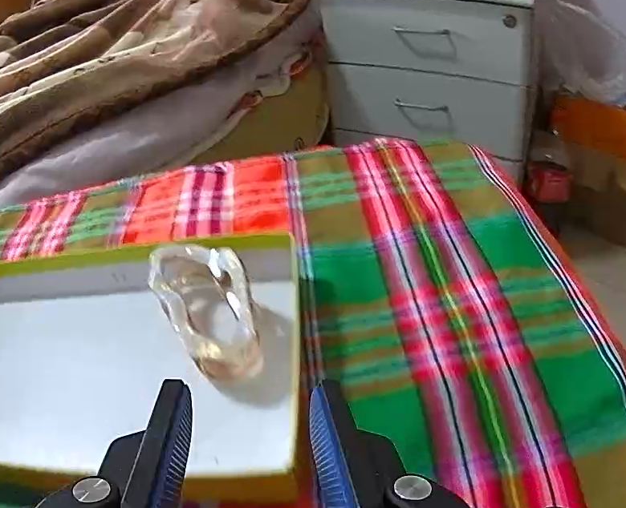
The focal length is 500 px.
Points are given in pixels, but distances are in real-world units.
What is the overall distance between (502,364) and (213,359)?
0.469ft

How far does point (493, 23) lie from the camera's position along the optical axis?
0.704 m

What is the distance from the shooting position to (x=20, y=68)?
92.6cm

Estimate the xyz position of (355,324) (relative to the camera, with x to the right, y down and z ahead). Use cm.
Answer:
(2.4, 3.8, 26.8)

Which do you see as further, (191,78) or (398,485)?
(191,78)

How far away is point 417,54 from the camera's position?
2.626 feet

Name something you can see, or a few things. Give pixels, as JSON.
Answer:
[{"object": "clear bagged bracelet", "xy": [211, 314]}]

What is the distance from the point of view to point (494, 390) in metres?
0.223

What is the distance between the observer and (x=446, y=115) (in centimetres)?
84.5

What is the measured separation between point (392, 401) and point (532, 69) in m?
0.744

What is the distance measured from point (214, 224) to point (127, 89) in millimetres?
403

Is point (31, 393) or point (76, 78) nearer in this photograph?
point (31, 393)

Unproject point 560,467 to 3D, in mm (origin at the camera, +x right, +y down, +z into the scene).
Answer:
(114, 93, 187)

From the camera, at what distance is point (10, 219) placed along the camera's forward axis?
0.391 metres

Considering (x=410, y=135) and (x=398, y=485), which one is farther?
(x=410, y=135)

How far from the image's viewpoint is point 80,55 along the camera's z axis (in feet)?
3.128

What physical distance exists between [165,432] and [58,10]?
148.9 cm

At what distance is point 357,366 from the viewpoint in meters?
0.245
